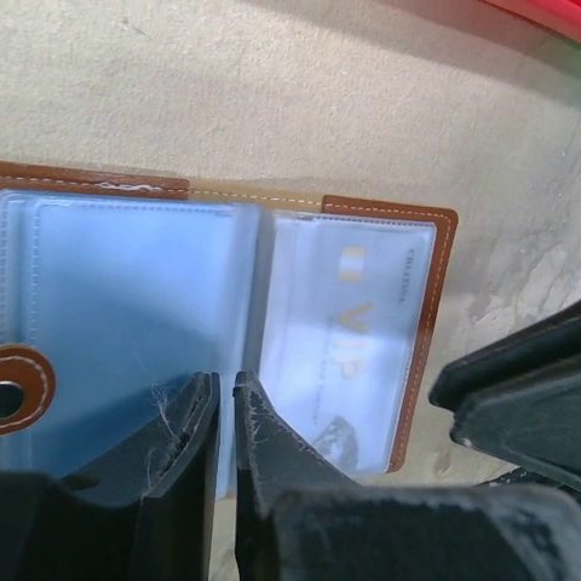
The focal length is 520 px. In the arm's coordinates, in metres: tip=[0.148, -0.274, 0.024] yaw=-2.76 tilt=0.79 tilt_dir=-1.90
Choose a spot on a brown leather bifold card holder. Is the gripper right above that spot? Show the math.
Brown leather bifold card holder: at (130, 281)
Going straight down, the gripper lands at: (200, 365)
Error right in the image ≈ -0.023 m
Error up in the image ≈ 0.031 m
Image right, in the arm's axes = (cos(yaw), sin(yaw)) = (cos(-2.76), sin(-2.76)) = (-0.928, -0.372)
Image up, in the arm's axes = (-sin(yaw), cos(yaw)) = (0.372, -0.928)
Move = error right × image right + error up × image up = -0.023 × (-0.928, -0.372) + 0.031 × (0.372, -0.928) = (0.033, -0.020) m
Target = tip + move = (0.148, -0.274) + (0.033, -0.020) = (0.181, -0.294) m
Distance to move = √(0.033² + (-0.020)²) = 0.039 m
Lined up (within 0.02 m)? 0.039 ≥ 0.02, so no
